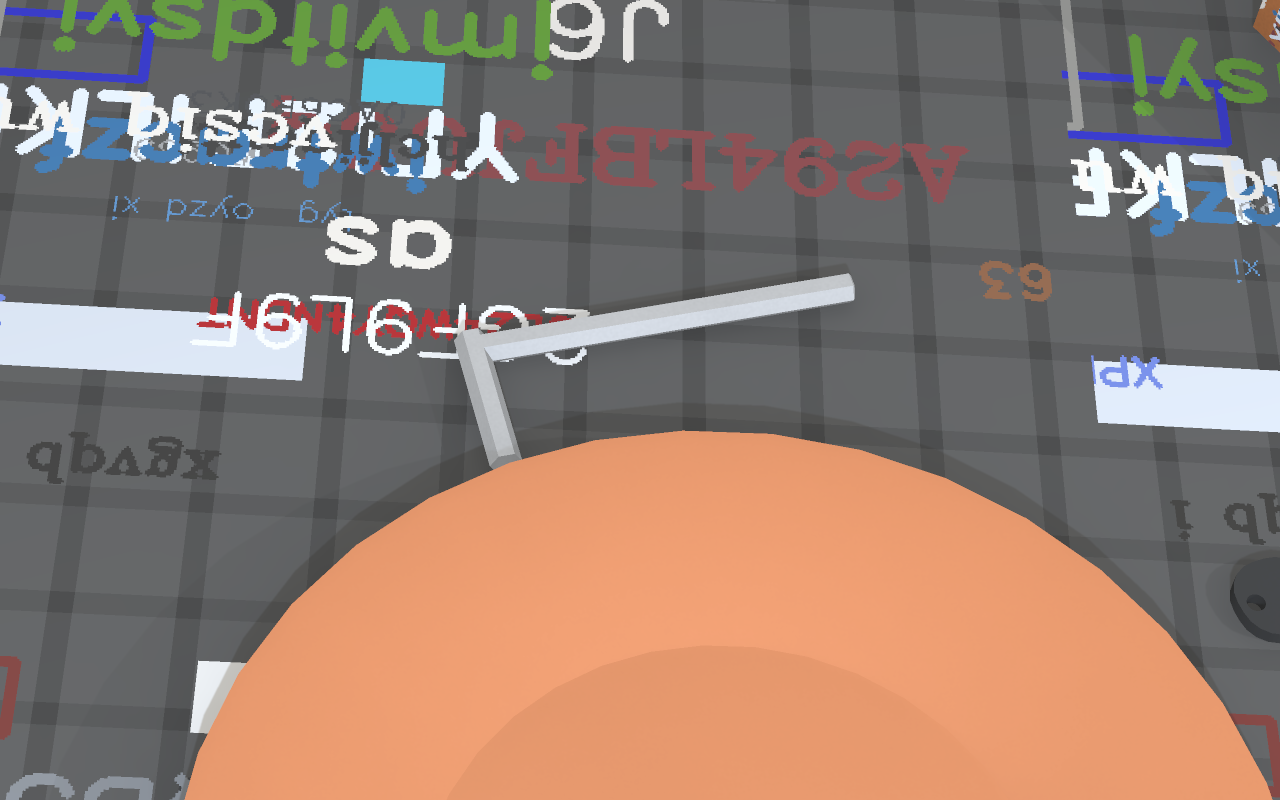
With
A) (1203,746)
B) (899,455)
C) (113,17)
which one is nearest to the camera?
(1203,746)

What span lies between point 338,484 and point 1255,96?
0.790 feet

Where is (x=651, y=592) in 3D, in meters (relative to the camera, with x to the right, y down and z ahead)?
(0.002, 0.038, 0.578)

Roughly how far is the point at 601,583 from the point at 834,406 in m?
0.074

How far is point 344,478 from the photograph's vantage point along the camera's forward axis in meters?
0.598

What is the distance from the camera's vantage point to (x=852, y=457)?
594 millimetres

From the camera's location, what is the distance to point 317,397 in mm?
610

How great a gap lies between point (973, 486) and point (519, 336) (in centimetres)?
10.1

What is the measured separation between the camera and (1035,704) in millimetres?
569

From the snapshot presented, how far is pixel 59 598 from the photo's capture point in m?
0.576

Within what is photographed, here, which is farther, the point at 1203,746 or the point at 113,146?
the point at 113,146

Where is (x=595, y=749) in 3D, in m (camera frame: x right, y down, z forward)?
(-0.009, 0.068, 0.561)

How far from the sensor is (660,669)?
573 millimetres

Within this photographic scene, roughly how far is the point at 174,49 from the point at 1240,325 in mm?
249

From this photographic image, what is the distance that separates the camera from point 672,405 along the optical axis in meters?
0.616

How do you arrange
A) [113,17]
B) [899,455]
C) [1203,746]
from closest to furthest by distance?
[1203,746] → [899,455] → [113,17]

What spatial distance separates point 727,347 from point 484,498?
0.242 ft

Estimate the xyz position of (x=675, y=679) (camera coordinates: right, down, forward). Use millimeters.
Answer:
(7, 55, 572)

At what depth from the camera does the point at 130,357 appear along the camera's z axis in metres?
0.612

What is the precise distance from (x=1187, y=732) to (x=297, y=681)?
0.567 ft

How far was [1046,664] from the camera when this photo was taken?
0.573 m

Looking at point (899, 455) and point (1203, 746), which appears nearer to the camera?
point (1203, 746)

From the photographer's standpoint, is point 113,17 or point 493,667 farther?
point 113,17
